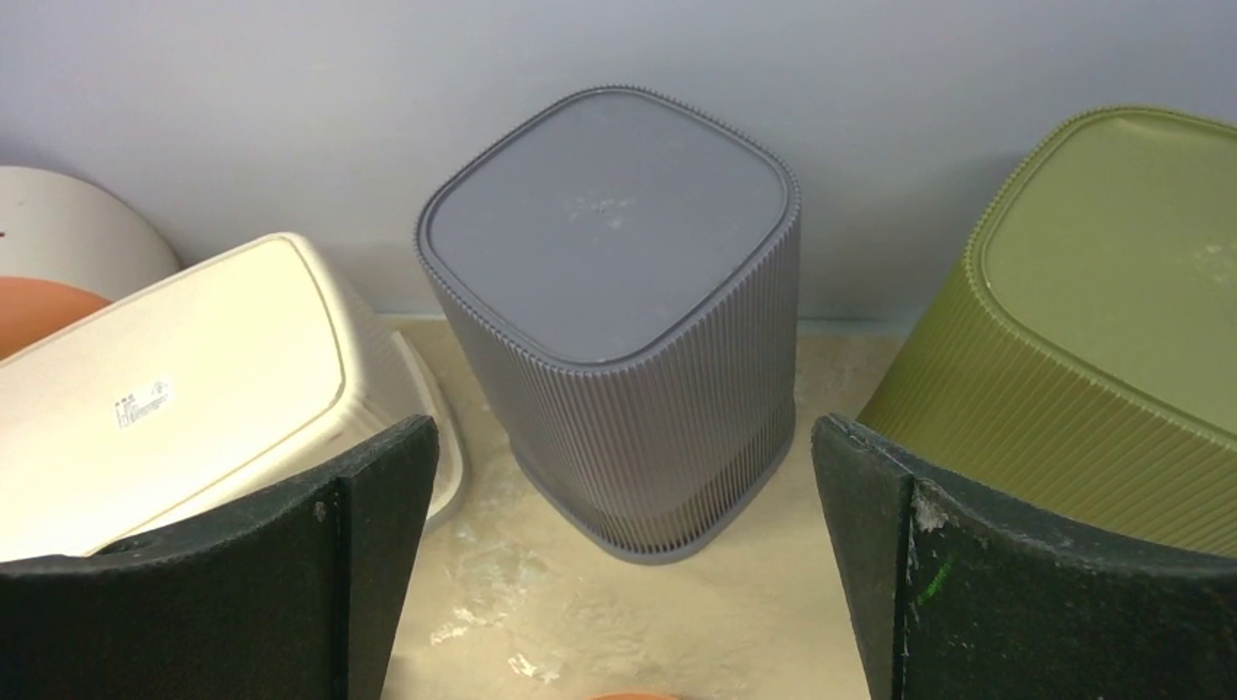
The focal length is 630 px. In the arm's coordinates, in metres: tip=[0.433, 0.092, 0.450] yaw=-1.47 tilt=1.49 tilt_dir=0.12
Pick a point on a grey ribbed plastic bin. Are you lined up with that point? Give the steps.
Grey ribbed plastic bin: at (613, 292)
Spot straight below the gripper: (704, 676)
Gap right in the picture ≈ -0.026 m
Gap up in the picture ≈ 0.150 m
Picture right, in the arm's axes = (cos(yaw), sin(yaw)) = (cos(-1.47), sin(-1.47)) = (0.101, -0.995)
Picture up, in the arm's axes = (-sin(yaw), cos(yaw)) = (0.995, 0.101)
Move = gap right × picture right + gap up × picture up = -0.026 × (0.101, -0.995) + 0.150 × (0.995, 0.101) = (0.147, 0.041) m
New position = tip + move = (0.433, 0.092) + (0.147, 0.041) = (0.580, 0.133) m
Distance to move = √(0.147² + 0.041²) = 0.153 m
Lined up (within 0.02 m)? 0.153 ≥ 0.02, so no
